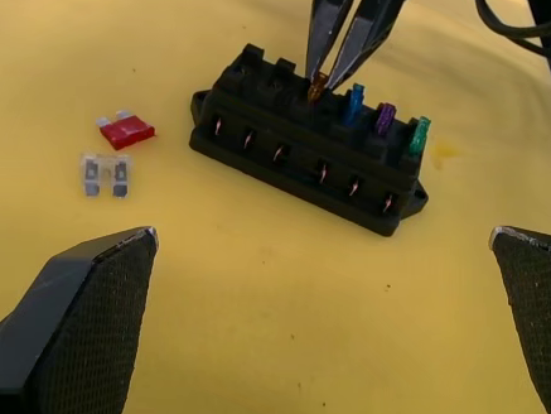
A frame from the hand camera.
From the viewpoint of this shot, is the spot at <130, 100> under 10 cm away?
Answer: No.
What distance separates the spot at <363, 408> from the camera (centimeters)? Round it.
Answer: Maybe 16 cm.
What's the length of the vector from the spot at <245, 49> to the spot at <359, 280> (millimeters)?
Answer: Approximately 107 mm.
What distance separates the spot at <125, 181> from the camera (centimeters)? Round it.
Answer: It's about 19 cm away.
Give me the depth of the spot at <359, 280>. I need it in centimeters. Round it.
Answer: 19 cm or so.
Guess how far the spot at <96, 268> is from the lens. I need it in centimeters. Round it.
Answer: Depth: 7 cm.
